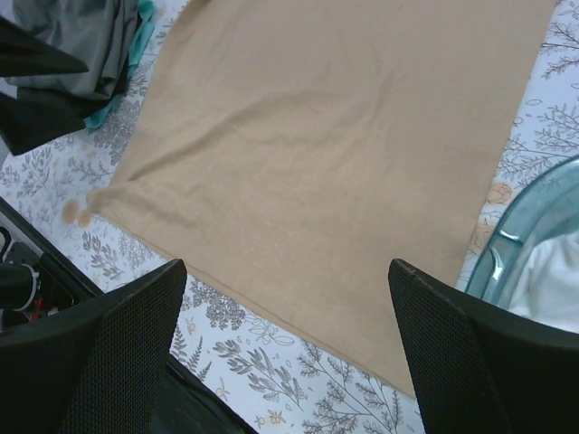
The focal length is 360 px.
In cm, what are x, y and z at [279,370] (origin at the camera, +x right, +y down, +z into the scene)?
(-1.0, 13.8, 32.8)

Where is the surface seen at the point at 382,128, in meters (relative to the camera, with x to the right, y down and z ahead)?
(0.089, -0.088, 0.340)

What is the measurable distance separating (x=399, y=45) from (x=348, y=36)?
0.195 feet

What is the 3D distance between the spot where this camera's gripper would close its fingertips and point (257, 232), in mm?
226

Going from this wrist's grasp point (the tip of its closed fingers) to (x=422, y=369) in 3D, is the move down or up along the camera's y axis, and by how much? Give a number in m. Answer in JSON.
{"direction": "down", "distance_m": 0.027}

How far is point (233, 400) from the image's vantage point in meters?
0.34

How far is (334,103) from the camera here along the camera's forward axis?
370 millimetres

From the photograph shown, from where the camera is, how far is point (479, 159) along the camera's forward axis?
0.970ft

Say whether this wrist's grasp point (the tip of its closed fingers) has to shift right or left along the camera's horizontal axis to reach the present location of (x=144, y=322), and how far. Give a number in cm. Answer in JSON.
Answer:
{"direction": "left", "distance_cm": 4.2}

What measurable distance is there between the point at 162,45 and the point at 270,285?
40.0 centimetres

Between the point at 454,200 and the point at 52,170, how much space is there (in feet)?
1.96

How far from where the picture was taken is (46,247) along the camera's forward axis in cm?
53.1

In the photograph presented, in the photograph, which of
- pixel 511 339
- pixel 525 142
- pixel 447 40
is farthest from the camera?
pixel 447 40

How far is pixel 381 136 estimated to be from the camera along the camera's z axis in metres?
0.34

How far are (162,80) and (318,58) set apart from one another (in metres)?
0.24

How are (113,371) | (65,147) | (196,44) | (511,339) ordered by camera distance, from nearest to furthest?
(511,339)
(113,371)
(196,44)
(65,147)

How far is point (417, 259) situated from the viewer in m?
0.30

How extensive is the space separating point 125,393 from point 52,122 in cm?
41.1

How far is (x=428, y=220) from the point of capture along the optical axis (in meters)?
0.30

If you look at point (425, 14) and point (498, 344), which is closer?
point (498, 344)

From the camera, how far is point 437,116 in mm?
320

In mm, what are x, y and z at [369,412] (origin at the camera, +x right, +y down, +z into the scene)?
(65, 156, 286)

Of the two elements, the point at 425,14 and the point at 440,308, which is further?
the point at 425,14

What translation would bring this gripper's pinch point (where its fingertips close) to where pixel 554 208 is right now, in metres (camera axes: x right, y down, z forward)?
(0.152, -0.026, 0.051)

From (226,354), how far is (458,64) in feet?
1.16

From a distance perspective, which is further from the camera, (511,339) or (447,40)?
(447,40)

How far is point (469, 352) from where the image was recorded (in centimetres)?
8.2
